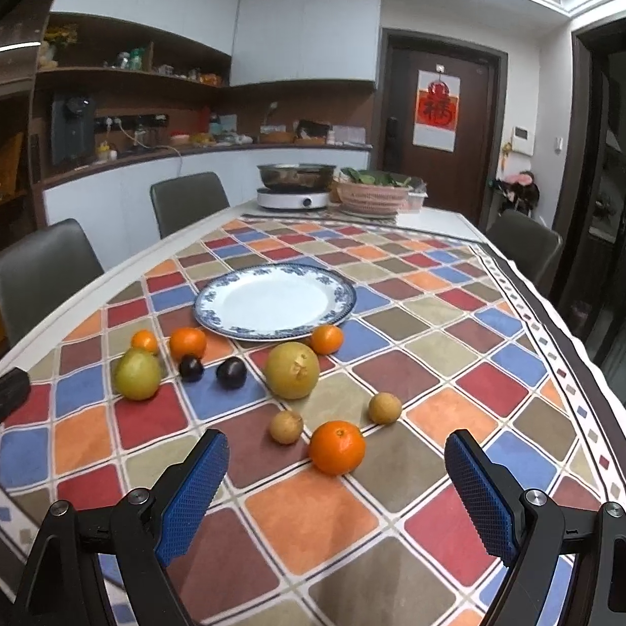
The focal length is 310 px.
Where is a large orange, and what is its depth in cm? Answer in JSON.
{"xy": [187, 340], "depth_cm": 29.1}
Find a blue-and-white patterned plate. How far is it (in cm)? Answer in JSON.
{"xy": [277, 301], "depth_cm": 42.2}
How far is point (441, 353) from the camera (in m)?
0.351
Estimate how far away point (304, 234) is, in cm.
70.4
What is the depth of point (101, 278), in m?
0.483
